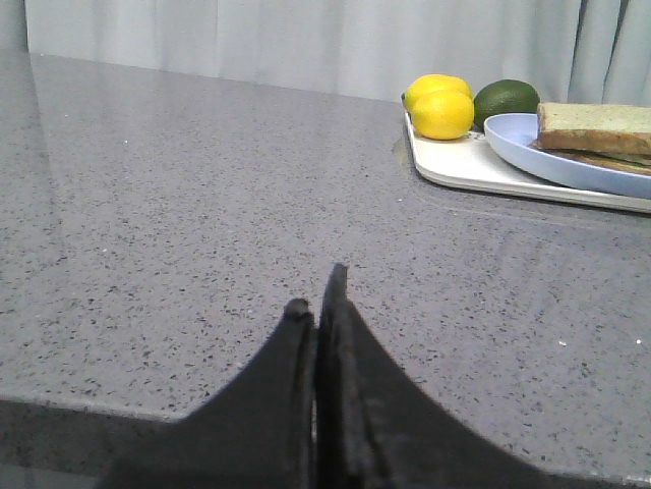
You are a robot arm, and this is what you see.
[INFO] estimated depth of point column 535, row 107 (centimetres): 61
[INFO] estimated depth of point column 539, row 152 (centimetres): 44
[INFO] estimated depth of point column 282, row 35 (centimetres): 73
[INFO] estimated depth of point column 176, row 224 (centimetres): 33
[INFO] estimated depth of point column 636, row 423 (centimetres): 21
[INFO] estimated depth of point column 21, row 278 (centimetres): 26
